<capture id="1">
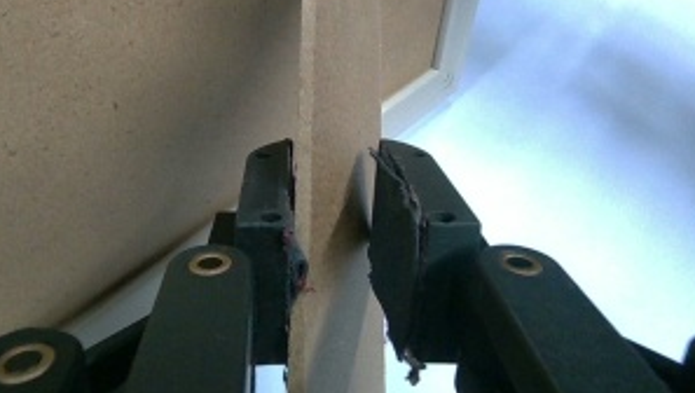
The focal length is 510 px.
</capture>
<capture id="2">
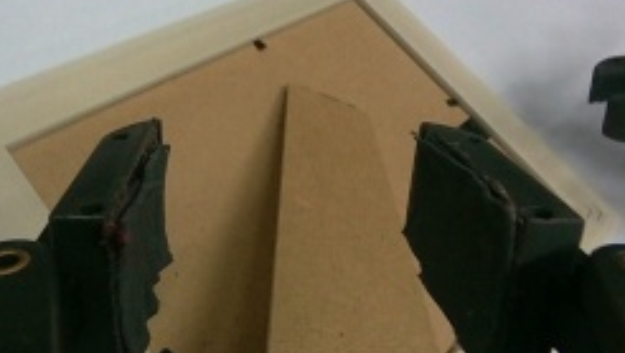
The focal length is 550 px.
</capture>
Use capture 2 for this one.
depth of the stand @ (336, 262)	18.2 cm.
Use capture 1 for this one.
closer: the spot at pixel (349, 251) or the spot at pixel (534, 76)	The spot at pixel (349, 251).
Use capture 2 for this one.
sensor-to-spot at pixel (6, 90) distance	18.7 cm.
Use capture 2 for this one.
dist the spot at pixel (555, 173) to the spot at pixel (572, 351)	23.5 cm.
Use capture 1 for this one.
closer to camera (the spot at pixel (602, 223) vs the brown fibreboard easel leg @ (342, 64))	The brown fibreboard easel leg @ (342, 64).
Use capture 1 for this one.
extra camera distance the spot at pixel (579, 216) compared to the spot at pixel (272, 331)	17.9 cm.
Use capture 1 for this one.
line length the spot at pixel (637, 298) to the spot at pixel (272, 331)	22.0 cm.
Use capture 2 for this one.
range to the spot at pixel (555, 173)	29.4 cm.
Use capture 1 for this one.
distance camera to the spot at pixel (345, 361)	9.4 cm.
